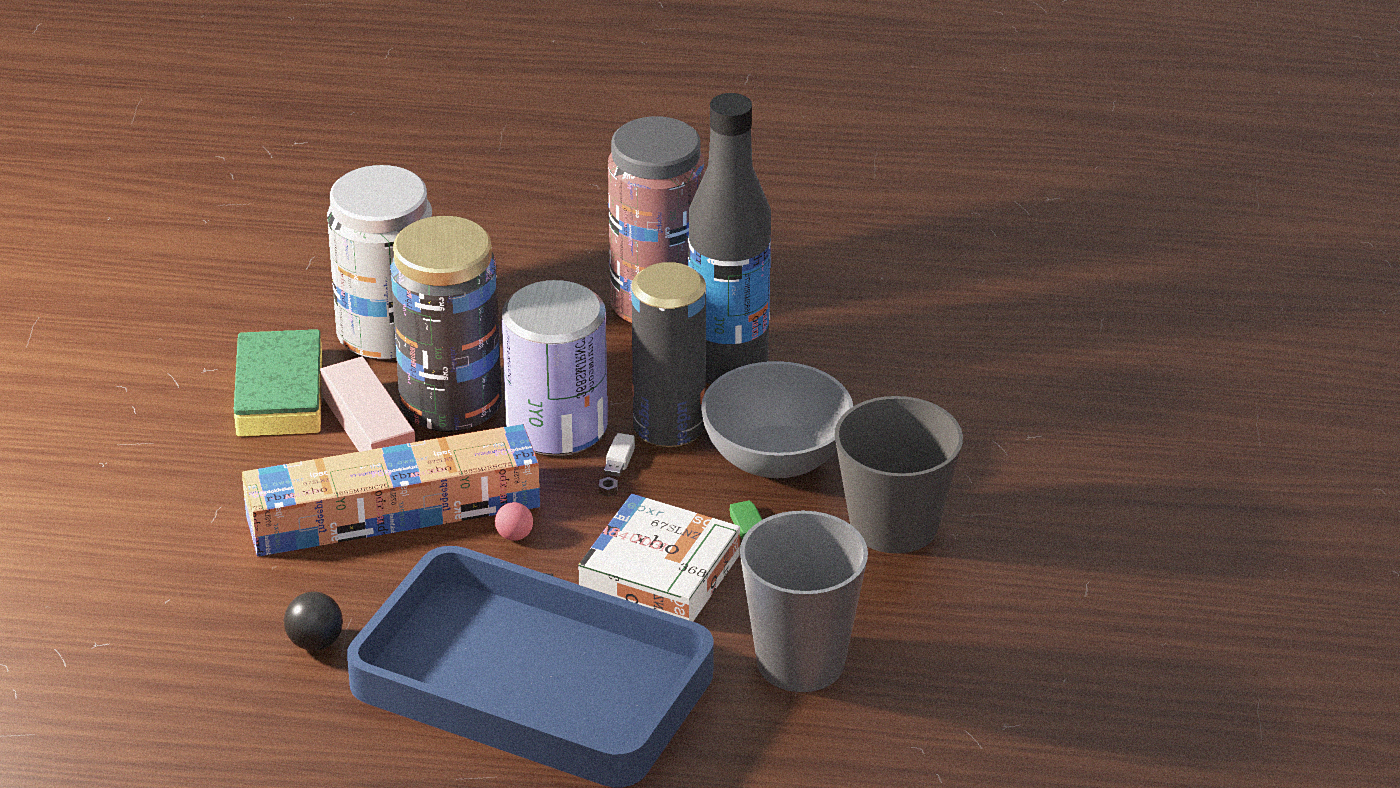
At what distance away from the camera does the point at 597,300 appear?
7.939 feet

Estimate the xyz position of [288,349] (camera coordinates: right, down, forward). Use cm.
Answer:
(-30.6, -3.3, 251.1)

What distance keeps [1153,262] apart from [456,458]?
607 mm

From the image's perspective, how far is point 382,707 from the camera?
2243 millimetres

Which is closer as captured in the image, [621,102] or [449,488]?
[449,488]

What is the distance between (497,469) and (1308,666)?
1.891 ft

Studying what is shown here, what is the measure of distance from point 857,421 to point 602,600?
231 millimetres

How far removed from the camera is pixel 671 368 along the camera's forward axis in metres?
2.413

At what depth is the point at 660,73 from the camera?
286.1cm

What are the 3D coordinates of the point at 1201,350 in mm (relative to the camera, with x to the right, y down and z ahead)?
(379, -33, 2557)

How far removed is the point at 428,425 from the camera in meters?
2.469

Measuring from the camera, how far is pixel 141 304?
8.528ft

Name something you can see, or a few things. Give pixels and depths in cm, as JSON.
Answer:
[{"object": "nut", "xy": [608, 486], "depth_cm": 242.7}, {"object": "can", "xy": [556, 366], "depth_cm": 239.9}]

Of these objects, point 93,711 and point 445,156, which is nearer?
point 93,711

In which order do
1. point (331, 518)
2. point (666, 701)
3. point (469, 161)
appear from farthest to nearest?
1. point (469, 161)
2. point (331, 518)
3. point (666, 701)

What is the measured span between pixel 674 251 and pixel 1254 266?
18.39 inches

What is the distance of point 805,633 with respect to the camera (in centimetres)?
221.6

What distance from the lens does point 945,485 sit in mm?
2341
